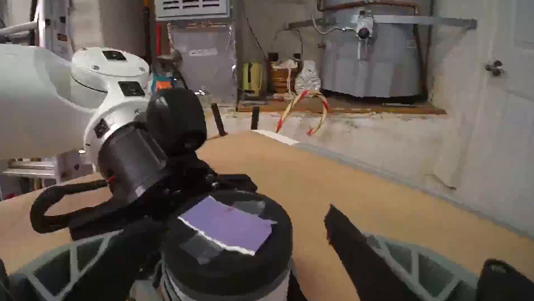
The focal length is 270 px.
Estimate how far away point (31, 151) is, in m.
0.207
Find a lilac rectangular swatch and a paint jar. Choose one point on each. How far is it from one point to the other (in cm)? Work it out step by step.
Lilac rectangular swatch: pixel (237, 231), depth ≈ 13.9 cm
Paint jar: pixel (235, 291), depth ≈ 11.9 cm
Gap in the image plane ≈ 2.2 cm
Depth gap = 13.9 − 11.9 = 2.0 cm
Distance = √(gap in the image plane² + depth gap²) = √(2.2² + 2.0²) = 3.0 cm
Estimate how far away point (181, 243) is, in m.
0.133
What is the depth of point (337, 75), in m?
1.490
